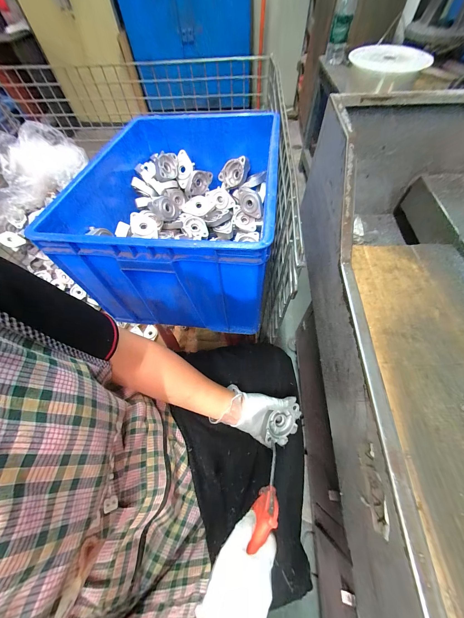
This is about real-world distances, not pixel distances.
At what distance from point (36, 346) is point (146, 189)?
54.4 centimetres

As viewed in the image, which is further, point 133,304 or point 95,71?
point 95,71

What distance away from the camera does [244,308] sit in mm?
469

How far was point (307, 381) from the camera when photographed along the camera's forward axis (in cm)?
85.8

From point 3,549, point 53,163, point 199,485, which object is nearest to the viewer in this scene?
point 3,549

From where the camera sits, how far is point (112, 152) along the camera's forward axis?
0.56 m

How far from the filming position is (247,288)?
411mm

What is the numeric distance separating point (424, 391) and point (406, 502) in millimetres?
122

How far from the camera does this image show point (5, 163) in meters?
0.94

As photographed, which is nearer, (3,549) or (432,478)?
(3,549)

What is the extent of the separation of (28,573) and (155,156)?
2.657 feet

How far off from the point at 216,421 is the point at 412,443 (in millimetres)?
310

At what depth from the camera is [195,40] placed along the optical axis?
167.4cm

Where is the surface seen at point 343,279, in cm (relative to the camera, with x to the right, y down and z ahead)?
(16.3, -4.3, 32.7)

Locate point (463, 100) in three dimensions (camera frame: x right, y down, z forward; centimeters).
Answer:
(42.6, -38.4, 41.2)

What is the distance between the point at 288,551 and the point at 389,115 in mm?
860

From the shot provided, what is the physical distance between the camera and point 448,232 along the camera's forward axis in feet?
1.39

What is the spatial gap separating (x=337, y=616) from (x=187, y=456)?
24.38 inches

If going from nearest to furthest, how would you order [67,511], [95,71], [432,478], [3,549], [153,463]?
[3,549]
[67,511]
[432,478]
[153,463]
[95,71]

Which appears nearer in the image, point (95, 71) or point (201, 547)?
point (201, 547)

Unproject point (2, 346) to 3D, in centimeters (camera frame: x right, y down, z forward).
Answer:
(-17.4, 2.9, 17.0)

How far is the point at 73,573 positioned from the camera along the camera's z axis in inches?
7.33

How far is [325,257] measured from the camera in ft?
1.33
